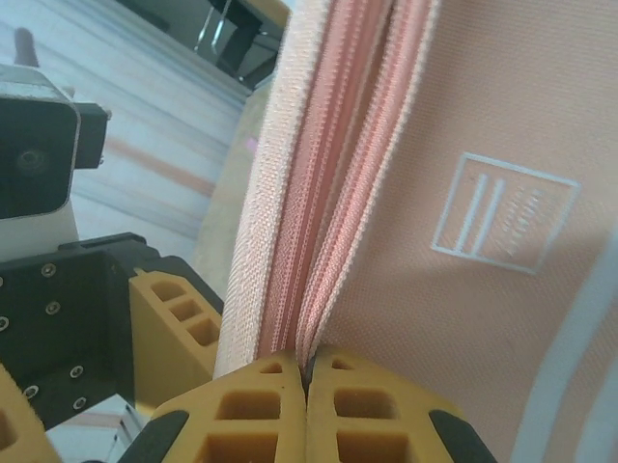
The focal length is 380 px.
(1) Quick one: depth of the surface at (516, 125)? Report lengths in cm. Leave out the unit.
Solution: 9.2
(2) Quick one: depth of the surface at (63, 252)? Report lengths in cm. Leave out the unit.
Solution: 14.4
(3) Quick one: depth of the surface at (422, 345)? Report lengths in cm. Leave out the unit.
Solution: 10.1
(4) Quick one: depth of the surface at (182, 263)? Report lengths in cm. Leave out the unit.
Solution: 15.7
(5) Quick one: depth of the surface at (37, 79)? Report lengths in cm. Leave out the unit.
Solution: 12.0
